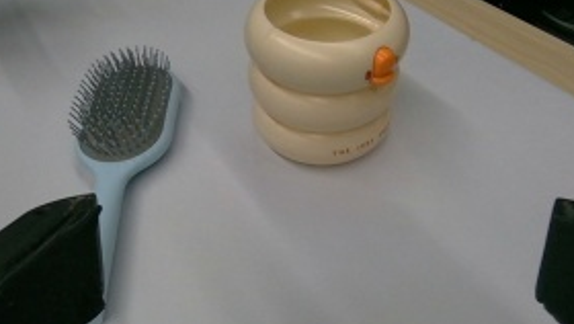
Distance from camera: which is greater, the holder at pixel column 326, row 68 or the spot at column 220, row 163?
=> The spot at column 220, row 163.
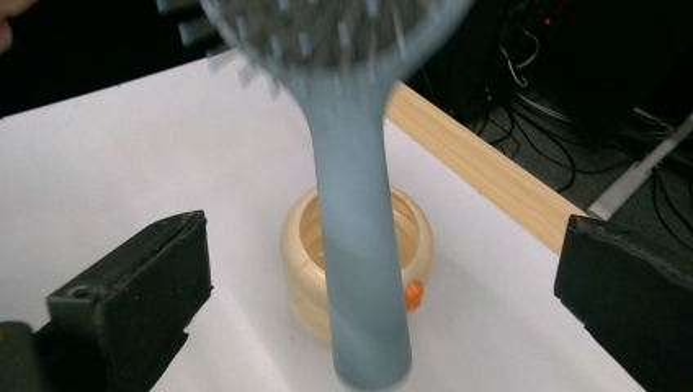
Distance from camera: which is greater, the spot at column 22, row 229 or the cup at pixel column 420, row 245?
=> The spot at column 22, row 229.
